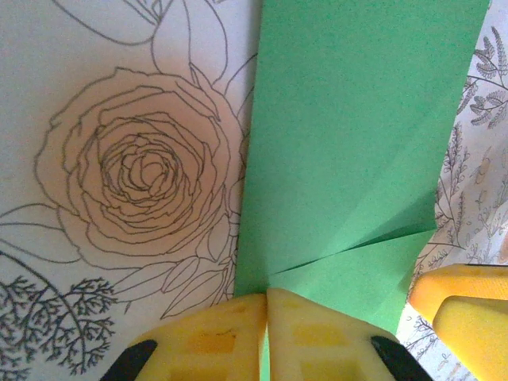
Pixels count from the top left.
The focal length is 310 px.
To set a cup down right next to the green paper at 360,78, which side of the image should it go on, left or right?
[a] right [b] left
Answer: a
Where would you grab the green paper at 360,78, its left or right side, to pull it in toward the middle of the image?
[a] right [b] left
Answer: b
